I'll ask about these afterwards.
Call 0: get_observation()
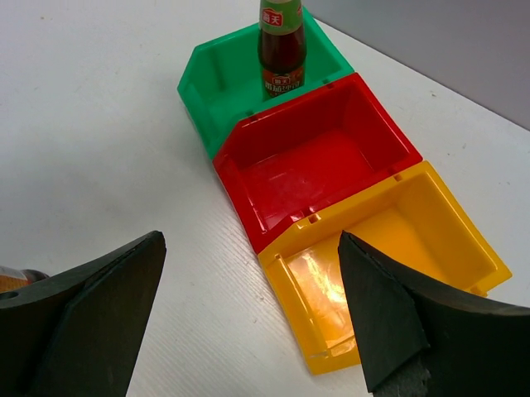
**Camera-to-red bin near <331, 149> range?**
Close to 395 millimetres.

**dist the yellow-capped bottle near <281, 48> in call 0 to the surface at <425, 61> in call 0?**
approx 224 millimetres

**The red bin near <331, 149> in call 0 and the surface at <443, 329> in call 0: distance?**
roughly 345 millimetres

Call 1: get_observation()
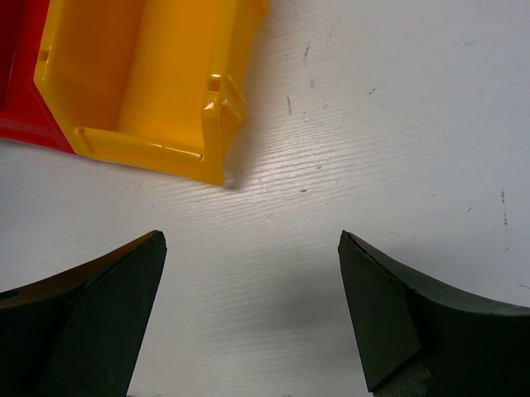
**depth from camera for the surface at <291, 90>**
It's roughly 254 millimetres from the lens.

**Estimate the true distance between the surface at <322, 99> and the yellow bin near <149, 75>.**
Close to 145 millimetres.

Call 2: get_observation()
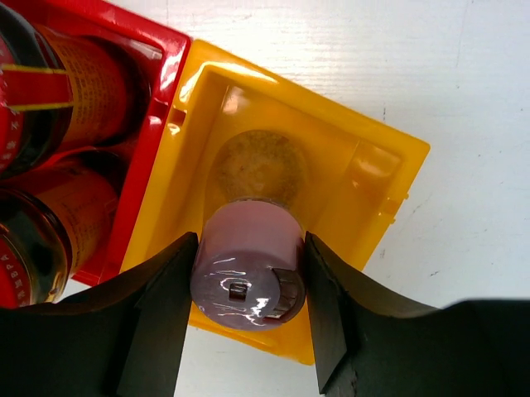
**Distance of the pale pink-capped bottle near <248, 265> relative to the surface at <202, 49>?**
approx 93 millimetres

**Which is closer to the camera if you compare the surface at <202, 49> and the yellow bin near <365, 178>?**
The surface at <202, 49> sits closer.

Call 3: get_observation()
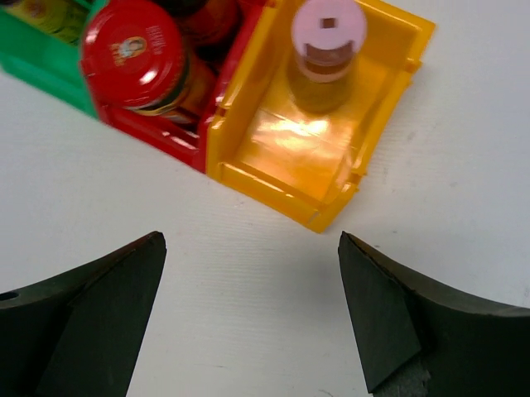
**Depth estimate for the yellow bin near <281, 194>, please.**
The yellow bin near <281, 194> sits about 281 millimetres away.

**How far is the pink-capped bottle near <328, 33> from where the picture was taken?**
206 millimetres from the camera.

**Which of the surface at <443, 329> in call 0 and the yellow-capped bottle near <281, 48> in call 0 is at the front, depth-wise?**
The surface at <443, 329> in call 0, by the look of it.

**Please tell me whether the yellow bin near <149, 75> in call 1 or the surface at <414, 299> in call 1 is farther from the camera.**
The yellow bin near <149, 75> in call 1.

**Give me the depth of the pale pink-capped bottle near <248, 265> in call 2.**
The pale pink-capped bottle near <248, 265> in call 2 sits about 124 millimetres away.

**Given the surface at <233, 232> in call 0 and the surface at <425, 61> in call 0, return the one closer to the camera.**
The surface at <233, 232> in call 0 is closer to the camera.

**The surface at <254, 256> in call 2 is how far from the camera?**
Maybe 123 millimetres.

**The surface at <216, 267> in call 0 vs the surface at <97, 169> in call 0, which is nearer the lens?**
The surface at <216, 267> in call 0.

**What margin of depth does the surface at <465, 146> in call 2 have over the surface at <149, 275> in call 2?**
My estimate is 133 millimetres.

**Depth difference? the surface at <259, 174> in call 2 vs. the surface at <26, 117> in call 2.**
Just about 115 millimetres.

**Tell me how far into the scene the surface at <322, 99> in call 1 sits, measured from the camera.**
Close to 249 millimetres.

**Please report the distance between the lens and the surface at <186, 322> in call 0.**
331 millimetres or so.

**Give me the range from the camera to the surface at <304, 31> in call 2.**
It's about 207 millimetres away.

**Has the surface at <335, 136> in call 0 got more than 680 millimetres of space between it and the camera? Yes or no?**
no

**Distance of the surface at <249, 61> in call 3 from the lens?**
About 244 millimetres from the camera.

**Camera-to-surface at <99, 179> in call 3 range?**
354 millimetres from the camera.

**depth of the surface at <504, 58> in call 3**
Maybe 290 millimetres.

